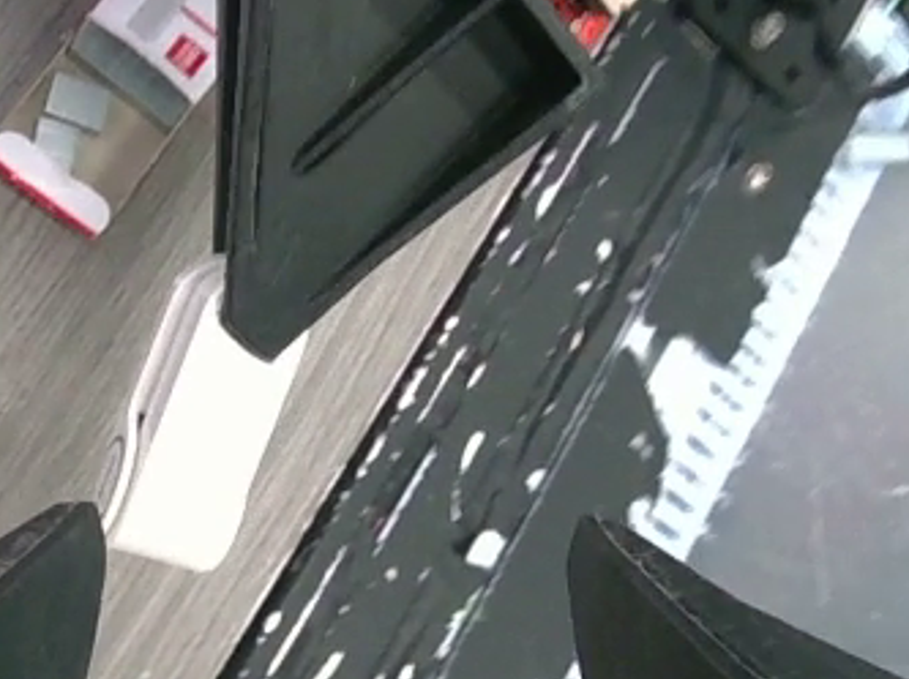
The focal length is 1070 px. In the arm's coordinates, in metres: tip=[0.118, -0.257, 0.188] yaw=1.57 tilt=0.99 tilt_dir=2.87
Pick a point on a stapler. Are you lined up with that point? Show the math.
Stapler: pixel (203, 404)
Spot straight below the gripper: (201, 510)
Error right in the image ≈ -0.001 m
Error up in the image ≈ 0.021 m
Image right, in the arm's axes = (cos(yaw), sin(yaw)) = (cos(1.57), sin(1.57)) = (0.001, 1.000)
Image up, in the arm's axes = (-sin(yaw), cos(yaw)) = (-1.000, 0.001)
Move = error right · image right + error up · image up = -0.001 · (0.001, 1.000) + 0.021 · (-1.000, 0.001) = (-0.021, -0.001) m
New position = tip + move = (0.118, -0.257) + (-0.021, -0.001) = (0.097, -0.258) m
Length of the move = √((-0.021)² + (-0.001)²) = 0.021 m
Lined up (within 0.02 m)? 0.021 ≥ 0.02, so no
